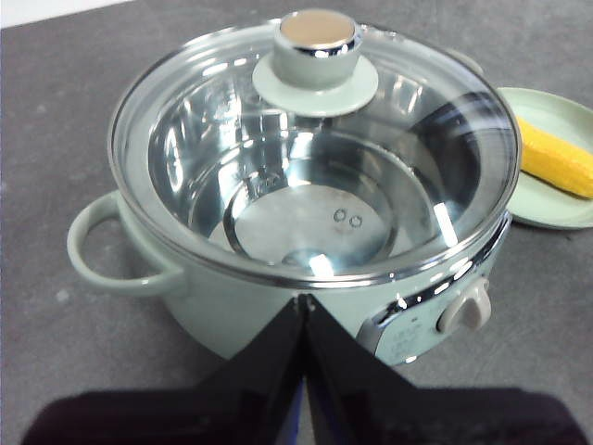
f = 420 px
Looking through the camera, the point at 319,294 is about 19 cm away.
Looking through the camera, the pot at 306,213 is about 31 cm away.
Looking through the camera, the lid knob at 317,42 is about 21 cm away.
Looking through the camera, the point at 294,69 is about 21 cm away.
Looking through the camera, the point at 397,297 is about 20 cm away.
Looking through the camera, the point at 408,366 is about 31 cm away.
